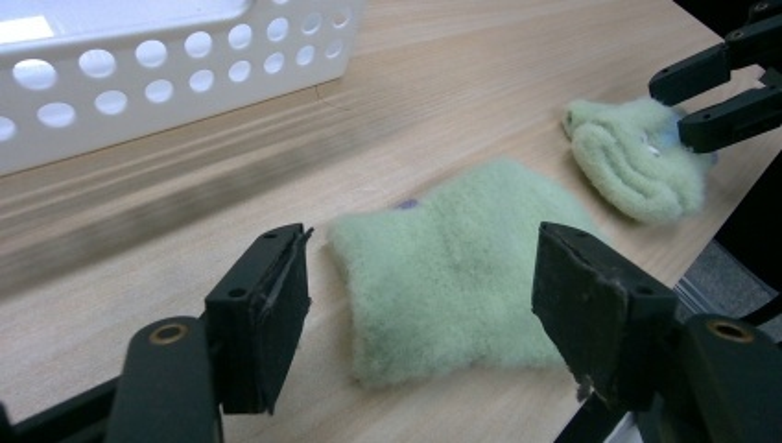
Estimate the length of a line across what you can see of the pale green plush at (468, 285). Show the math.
Actual size ≈ 6.9 cm
Edge pixels: (456, 177), (478, 363)
Size in the image = √((478 - 456)² + (363 - 177)²) = 187 px
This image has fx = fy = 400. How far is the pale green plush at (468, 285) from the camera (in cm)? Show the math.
Depth = focal length · actual size / size in the image = 400 · 6.9 / 187 = 14.8 cm
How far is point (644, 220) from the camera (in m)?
0.200
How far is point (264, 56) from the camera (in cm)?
15.2
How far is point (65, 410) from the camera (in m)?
0.058
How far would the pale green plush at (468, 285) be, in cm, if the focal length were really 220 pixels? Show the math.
Depth = focal length · actual size / size in the image = 220 · 6.9 / 187 = 8.1 cm
